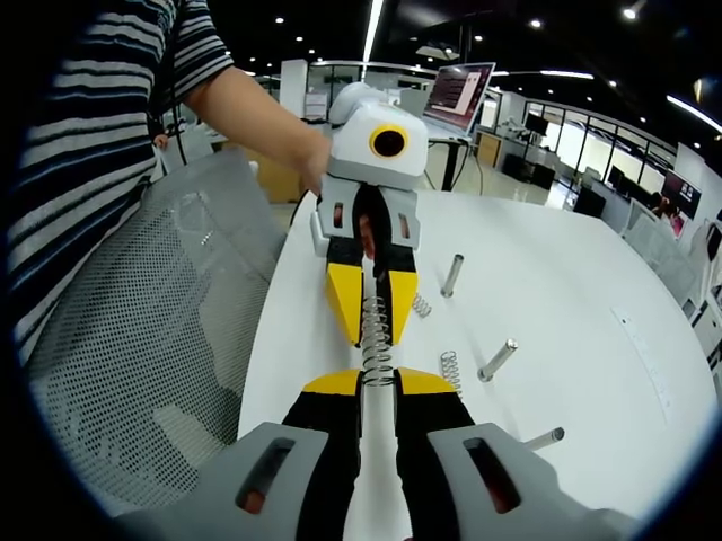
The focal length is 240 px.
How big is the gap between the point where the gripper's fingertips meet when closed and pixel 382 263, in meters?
0.076

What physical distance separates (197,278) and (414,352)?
0.247 metres

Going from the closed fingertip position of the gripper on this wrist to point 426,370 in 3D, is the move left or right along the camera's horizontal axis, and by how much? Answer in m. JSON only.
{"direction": "right", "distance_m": 0.050}

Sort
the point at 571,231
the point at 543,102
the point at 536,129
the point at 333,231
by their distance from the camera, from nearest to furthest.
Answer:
the point at 333,231 → the point at 571,231 → the point at 536,129 → the point at 543,102

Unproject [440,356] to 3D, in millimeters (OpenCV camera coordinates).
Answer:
(70, 89, 220)

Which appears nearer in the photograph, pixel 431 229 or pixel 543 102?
pixel 431 229

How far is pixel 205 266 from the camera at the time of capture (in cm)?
23.1

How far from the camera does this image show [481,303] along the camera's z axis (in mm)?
280

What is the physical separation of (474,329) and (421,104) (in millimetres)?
5531

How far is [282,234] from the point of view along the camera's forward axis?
379mm

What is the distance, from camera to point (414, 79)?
13.599 ft

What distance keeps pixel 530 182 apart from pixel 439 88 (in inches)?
183.99

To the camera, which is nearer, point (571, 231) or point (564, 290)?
point (564, 290)

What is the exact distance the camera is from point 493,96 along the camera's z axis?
405.3 cm

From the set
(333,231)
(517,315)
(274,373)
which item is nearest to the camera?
(333,231)

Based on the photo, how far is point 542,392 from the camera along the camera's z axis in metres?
0.176

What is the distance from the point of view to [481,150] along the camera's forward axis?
167.25 inches

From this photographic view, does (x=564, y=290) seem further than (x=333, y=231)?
Yes

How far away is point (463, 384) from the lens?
0.636 feet

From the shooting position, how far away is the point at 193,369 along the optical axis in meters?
0.172

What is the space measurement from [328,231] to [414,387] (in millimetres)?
109

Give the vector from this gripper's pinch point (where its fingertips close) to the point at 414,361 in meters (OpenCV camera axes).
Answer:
(0.039, 0.028, 0.090)

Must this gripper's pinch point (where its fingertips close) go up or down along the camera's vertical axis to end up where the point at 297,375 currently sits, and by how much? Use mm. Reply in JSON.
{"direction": "down", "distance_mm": 37}

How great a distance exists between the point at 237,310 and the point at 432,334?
227 millimetres

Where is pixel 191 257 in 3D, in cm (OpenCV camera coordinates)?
(-20.0, -1.2, 21.3)

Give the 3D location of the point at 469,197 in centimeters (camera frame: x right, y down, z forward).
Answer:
(26.7, -18.8, 58.4)

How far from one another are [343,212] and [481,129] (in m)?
5.785
